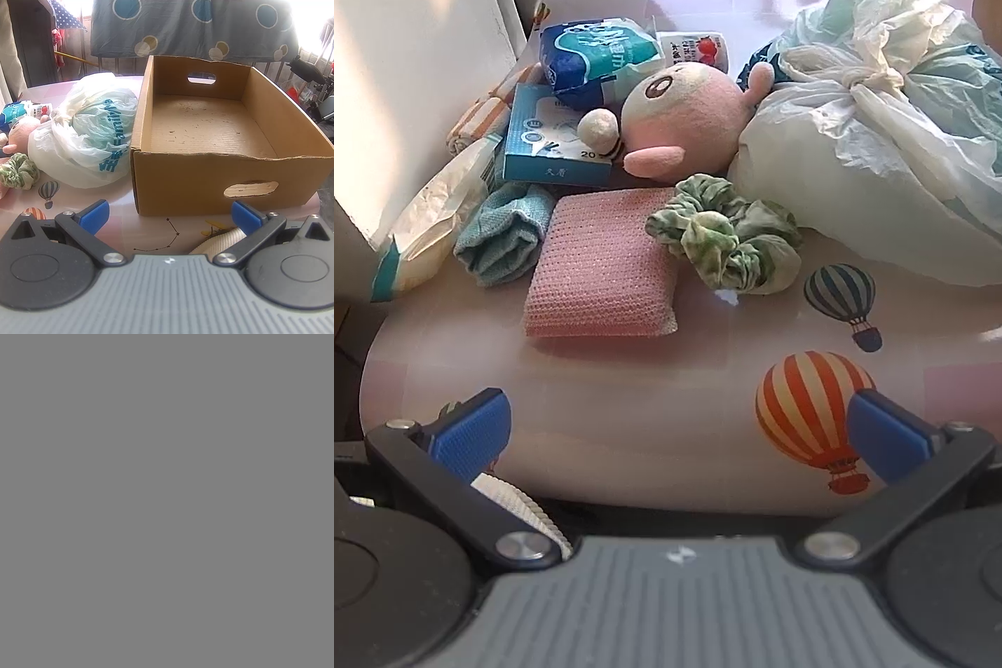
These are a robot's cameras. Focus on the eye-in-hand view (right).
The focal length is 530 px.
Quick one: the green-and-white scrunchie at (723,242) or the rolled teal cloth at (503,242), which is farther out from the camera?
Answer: When the rolled teal cloth at (503,242) and the green-and-white scrunchie at (723,242) are compared by camera distance, the farther is the rolled teal cloth.
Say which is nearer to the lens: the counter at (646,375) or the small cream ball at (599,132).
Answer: Of the counter at (646,375) and the small cream ball at (599,132), the one in front from the camera's view is the counter.
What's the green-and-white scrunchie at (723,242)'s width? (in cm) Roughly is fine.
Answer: In reality, the green-and-white scrunchie at (723,242) is 8 cm wide.
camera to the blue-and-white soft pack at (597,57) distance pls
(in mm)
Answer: Along the camera's viewing axis, the blue-and-white soft pack at (597,57) is 348 mm out.
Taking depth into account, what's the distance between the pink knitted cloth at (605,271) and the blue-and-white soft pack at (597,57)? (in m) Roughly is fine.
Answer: The pink knitted cloth at (605,271) and the blue-and-white soft pack at (597,57) are 0.17 m apart.
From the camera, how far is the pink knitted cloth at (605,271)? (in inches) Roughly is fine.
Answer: From the viewpoint of this photo, the pink knitted cloth at (605,271) is 11 in away.
